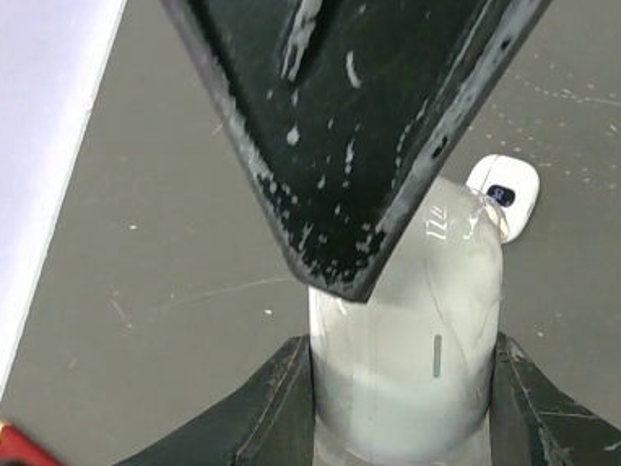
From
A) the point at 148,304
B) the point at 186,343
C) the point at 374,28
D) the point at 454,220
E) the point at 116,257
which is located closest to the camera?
the point at 374,28

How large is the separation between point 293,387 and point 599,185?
31.2 centimetres

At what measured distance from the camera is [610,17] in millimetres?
390

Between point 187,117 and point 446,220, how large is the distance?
51.8 cm

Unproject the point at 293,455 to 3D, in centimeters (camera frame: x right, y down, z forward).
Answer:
(-0.3, 4.0, 11.2)

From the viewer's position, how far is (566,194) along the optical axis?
377 mm

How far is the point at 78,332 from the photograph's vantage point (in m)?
0.618

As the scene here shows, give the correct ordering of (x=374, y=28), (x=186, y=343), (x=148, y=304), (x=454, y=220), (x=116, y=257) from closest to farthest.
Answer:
(x=374, y=28)
(x=454, y=220)
(x=186, y=343)
(x=148, y=304)
(x=116, y=257)

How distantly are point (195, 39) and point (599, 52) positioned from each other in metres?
0.375

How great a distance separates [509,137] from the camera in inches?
16.12

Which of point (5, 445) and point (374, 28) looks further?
point (5, 445)

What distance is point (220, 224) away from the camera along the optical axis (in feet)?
1.790

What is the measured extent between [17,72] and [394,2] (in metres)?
0.677

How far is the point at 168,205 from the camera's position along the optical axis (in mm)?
590

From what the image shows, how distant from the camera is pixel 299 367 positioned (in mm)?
125

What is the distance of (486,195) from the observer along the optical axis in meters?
0.382

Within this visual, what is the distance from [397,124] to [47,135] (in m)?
0.683

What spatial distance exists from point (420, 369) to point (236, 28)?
7.3cm

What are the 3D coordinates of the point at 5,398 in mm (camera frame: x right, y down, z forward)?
(-297, 164, 657)

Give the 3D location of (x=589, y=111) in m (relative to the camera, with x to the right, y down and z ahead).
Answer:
(0.174, -0.077, 0.382)

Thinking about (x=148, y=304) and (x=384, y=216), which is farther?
(x=148, y=304)

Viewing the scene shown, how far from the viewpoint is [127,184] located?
63.2cm
